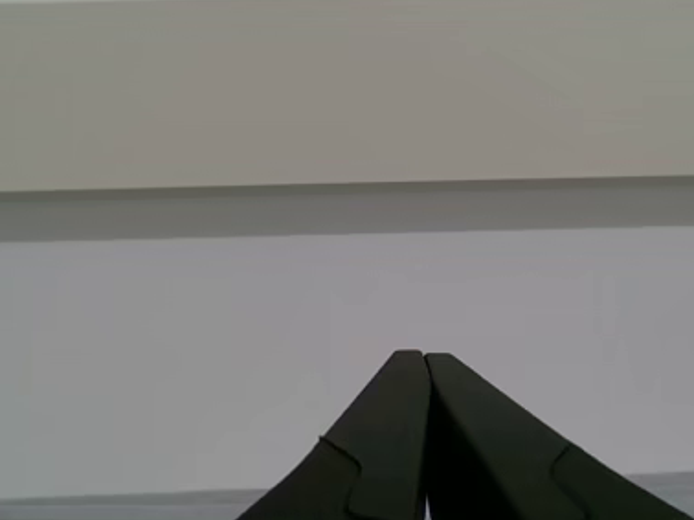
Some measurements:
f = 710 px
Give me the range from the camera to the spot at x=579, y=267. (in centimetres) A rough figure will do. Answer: 50 centimetres
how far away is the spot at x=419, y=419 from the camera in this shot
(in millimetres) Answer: 80 millimetres
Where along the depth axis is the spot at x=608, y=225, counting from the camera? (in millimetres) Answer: 484 millimetres
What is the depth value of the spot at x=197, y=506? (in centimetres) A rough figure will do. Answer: 56 centimetres
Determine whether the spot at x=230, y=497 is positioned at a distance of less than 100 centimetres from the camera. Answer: yes
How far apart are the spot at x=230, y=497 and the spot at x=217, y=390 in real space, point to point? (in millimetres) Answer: 94 millimetres
